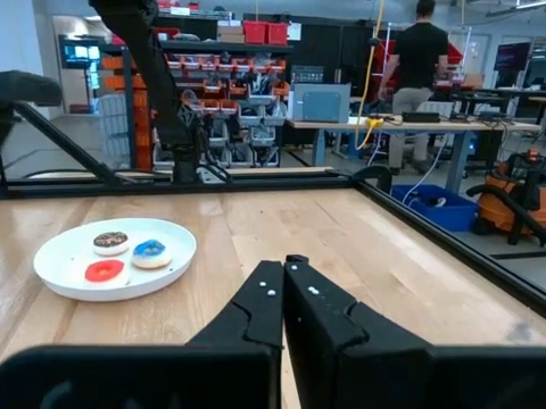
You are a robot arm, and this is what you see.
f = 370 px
- Placing a thin print of this photo face up on a lightbox and looking down, which side would the speckled chocolate-brown donut at pixel (110, 239) appear on: right or left?
- Left
- If the gripper must move away from the speckled chocolate-brown donut at pixel (110, 239), should it shift left or right in this view?
- Right
